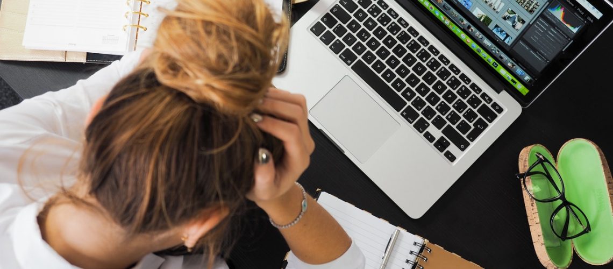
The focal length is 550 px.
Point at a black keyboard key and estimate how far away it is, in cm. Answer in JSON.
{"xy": [379, 86], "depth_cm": 78.7}
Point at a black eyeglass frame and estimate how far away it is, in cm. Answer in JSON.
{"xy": [555, 198], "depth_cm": 73.6}
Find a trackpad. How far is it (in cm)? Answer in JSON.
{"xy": [354, 119], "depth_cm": 78.2}
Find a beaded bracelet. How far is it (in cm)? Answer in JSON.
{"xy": [299, 215], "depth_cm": 66.6}
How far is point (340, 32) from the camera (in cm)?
79.7
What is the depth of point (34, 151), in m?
0.64
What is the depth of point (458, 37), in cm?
77.3
